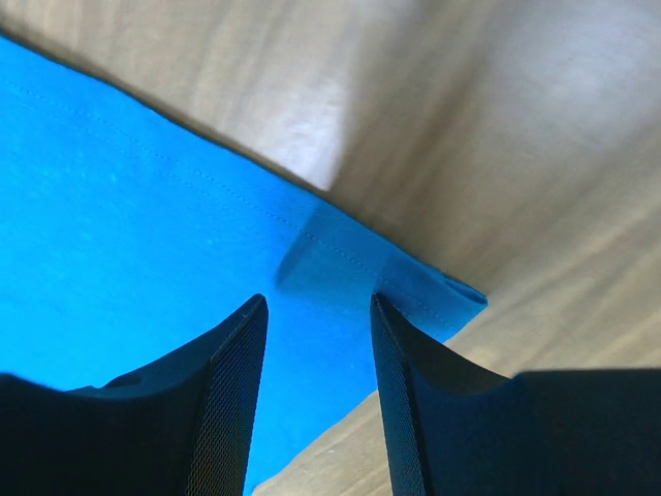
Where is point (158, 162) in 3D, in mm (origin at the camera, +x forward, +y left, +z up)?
(144, 62, 31)

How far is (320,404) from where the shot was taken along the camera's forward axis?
191 millimetres

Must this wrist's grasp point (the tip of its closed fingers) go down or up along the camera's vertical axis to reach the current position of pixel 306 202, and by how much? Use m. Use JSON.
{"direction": "up", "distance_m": 0.036}

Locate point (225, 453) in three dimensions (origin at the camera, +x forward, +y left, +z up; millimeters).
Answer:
(92, 25, -47)

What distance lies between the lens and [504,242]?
0.416ft

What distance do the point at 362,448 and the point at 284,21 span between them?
0.19 m

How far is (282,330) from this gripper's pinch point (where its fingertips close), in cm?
3.1

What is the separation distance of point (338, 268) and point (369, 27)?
3.03 inches

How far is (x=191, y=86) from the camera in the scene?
12.6 centimetres

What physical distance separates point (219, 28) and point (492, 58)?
0.07 m

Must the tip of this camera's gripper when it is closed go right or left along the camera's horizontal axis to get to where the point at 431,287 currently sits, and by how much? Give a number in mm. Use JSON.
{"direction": "right", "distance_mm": 40}

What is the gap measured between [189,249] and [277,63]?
82mm

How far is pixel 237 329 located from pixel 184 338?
98mm

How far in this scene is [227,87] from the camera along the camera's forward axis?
123mm

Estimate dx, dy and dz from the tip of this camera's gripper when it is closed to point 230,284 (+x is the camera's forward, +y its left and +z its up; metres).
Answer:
(0.017, 0.036, 0.006)

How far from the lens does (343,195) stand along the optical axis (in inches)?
5.22

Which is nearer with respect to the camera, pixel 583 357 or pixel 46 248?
pixel 583 357

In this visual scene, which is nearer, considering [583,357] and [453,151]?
[453,151]

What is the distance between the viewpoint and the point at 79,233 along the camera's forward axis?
174 mm

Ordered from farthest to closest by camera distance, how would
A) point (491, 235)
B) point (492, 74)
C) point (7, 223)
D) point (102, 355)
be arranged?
point (102, 355) → point (7, 223) → point (491, 235) → point (492, 74)

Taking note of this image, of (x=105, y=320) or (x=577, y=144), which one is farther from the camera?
(x=105, y=320)

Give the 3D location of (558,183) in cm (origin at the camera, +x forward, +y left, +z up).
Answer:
(11.3, -6.3, 1.9)

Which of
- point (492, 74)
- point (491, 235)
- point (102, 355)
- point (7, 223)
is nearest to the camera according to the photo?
point (492, 74)

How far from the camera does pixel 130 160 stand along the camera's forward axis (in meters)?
0.15

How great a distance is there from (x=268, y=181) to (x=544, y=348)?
0.11 meters

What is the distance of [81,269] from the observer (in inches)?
7.30

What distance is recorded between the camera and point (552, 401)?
3.3cm
